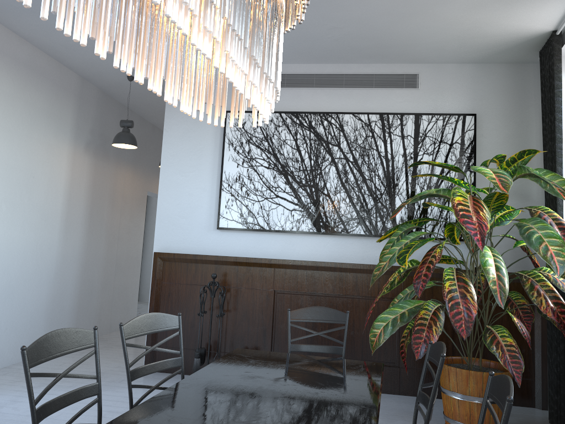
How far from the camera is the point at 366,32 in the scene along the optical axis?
444 cm

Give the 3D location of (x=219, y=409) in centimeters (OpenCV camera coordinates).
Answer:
(-24, 82, 184)

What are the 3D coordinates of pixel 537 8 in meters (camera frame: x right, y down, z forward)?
(2.01, -1.45, 3.86)

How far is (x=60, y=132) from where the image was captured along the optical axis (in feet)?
18.6

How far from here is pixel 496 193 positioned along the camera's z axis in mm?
3338

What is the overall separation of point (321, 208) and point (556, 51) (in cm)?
252

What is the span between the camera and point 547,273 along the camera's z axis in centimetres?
368

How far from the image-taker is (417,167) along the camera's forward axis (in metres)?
4.91

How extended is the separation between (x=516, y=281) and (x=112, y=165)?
5304mm

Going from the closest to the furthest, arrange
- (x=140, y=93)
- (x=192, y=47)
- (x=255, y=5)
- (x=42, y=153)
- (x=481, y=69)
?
1. (x=255, y=5)
2. (x=192, y=47)
3. (x=481, y=69)
4. (x=42, y=153)
5. (x=140, y=93)

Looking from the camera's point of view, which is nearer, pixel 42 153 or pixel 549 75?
pixel 549 75

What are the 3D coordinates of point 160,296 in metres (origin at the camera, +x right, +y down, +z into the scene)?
(-1.27, 1.09, 5.12)

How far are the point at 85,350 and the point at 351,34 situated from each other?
4.68 m

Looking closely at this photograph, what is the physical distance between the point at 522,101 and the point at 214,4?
15.5 feet

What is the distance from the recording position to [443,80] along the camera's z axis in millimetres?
5020

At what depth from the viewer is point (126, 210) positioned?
24.3 ft

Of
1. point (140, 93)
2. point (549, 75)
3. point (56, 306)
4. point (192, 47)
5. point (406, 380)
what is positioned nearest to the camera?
point (192, 47)

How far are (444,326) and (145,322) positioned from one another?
3.23 meters

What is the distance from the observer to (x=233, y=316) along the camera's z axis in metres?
4.98

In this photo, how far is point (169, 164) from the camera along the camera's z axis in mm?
5325

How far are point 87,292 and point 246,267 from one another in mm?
2624

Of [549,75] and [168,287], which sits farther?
[168,287]

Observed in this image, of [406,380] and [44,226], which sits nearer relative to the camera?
[406,380]
